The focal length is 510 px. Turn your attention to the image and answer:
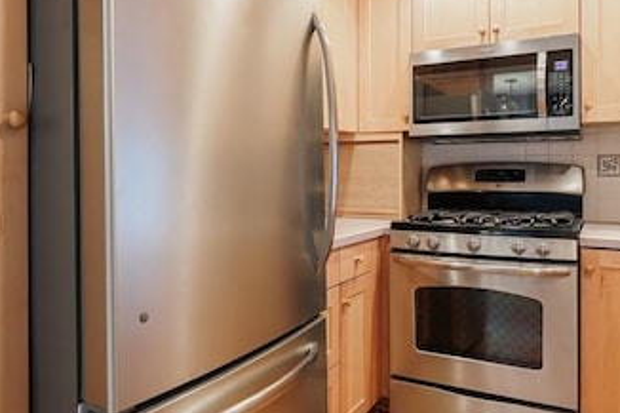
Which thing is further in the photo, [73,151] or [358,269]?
[358,269]

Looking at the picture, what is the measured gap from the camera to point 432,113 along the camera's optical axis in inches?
98.0

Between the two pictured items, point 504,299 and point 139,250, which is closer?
point 139,250

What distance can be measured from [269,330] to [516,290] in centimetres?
123

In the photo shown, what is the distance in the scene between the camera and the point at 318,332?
4.91 ft

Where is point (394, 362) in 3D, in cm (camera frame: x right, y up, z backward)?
(40, -71, -236)

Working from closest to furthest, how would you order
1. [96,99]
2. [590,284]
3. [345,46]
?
[96,99] → [590,284] → [345,46]

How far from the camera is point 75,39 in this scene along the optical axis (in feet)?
3.09

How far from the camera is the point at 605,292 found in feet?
6.39

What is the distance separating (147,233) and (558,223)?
1.82 meters

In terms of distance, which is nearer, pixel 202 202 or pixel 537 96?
pixel 202 202

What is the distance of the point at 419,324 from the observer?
2.29 metres

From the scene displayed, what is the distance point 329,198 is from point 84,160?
681 mm

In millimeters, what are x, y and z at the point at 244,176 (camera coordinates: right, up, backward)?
(-146, 72, -1151)

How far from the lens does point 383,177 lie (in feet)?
8.68

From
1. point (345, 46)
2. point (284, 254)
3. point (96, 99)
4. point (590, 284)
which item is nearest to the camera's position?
point (96, 99)

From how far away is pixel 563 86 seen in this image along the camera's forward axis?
7.16 ft

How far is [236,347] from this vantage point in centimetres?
115

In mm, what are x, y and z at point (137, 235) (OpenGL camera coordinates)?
(-308, -49, -928)

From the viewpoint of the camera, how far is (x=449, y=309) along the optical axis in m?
2.22

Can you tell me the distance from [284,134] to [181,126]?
33 cm

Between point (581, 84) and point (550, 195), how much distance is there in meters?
0.57

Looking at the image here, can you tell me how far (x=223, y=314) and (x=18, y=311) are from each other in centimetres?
40
